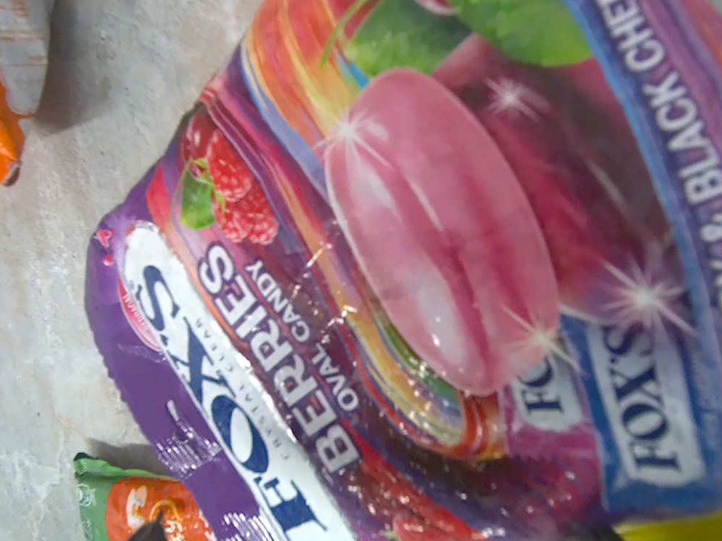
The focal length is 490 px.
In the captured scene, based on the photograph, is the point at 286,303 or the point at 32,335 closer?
the point at 286,303

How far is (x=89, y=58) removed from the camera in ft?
0.52

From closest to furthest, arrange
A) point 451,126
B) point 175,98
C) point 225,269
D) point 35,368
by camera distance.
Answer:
point 451,126 → point 225,269 → point 175,98 → point 35,368

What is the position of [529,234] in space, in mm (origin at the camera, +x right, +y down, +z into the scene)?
(25, -5, 73)

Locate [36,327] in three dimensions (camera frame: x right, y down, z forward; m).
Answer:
(-0.133, 0.022, 0.205)

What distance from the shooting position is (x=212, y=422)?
105mm

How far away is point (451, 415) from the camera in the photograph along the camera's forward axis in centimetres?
8.1

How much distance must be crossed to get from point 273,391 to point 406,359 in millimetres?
28

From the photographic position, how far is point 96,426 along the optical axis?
200mm

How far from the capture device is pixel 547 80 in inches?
2.75

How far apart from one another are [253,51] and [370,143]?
2.8 cm

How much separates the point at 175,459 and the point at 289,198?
0.224 feet

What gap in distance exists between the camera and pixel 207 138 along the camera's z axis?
9.3cm

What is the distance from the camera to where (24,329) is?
0.21m

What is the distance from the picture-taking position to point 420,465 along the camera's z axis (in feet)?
0.28

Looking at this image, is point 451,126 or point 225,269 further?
point 225,269

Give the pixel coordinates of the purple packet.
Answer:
[468, 229]
